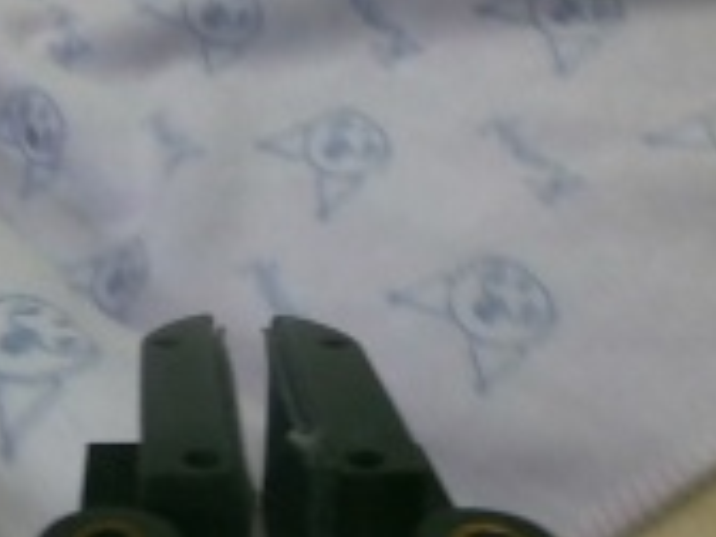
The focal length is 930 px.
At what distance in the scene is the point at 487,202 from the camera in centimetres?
20.5

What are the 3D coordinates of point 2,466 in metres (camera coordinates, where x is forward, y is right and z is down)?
(0.145, -0.059, 0.033)

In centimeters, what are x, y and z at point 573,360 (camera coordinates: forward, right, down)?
(18.2, 3.8, 1.7)

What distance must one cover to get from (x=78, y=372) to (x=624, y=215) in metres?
0.11

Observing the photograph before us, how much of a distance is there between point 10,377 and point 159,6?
136mm

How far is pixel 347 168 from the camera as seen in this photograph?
0.21m

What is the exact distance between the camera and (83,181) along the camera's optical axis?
0.755ft

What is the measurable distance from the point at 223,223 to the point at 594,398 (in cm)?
8.6

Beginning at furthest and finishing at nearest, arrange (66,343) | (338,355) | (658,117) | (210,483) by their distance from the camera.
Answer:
(658,117)
(66,343)
(338,355)
(210,483)

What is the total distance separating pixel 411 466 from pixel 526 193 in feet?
0.44

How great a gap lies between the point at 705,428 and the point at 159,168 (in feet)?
0.42

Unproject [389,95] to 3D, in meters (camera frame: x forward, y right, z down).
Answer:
(0.228, 0.006, -0.040)

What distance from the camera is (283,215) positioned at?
0.21m

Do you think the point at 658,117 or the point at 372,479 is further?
the point at 658,117

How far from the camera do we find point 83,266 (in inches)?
8.47

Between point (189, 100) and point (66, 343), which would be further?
point (189, 100)

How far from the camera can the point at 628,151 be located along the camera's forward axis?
0.21 meters

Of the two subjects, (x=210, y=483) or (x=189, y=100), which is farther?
(x=189, y=100)

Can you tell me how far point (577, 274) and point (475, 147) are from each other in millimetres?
40

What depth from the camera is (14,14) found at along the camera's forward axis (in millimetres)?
267

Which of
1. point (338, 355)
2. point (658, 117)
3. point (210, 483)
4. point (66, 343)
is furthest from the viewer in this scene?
point (658, 117)

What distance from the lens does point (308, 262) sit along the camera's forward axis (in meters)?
0.20

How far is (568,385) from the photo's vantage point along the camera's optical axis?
17.9 centimetres
